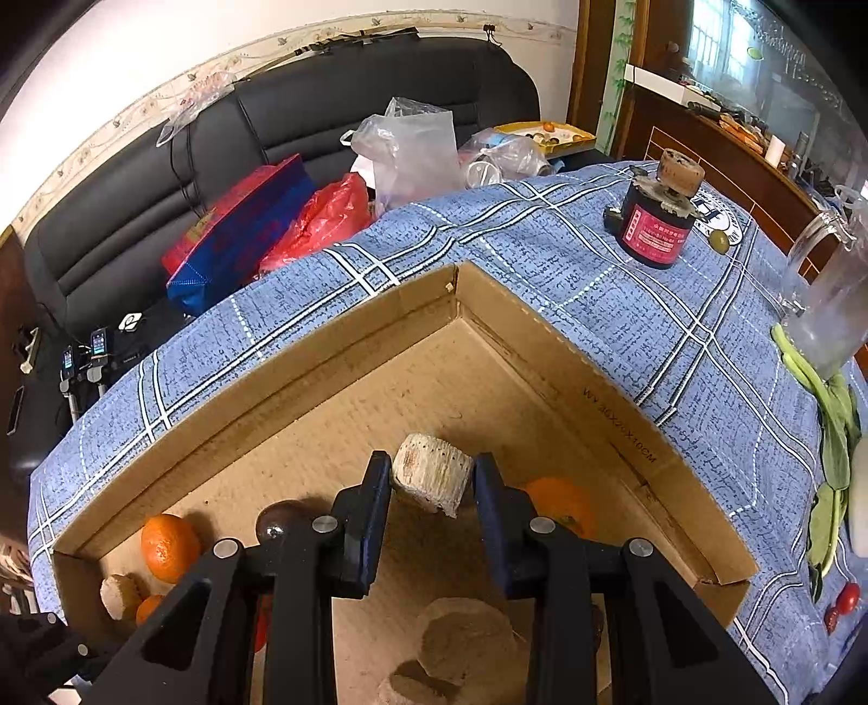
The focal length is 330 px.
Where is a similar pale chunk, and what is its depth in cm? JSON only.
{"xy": [429, 470], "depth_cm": 10.7}
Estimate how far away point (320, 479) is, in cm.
13.5
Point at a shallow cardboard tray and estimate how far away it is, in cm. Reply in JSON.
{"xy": [447, 356], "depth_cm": 16.6}
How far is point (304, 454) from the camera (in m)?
0.14
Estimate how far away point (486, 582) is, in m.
0.11
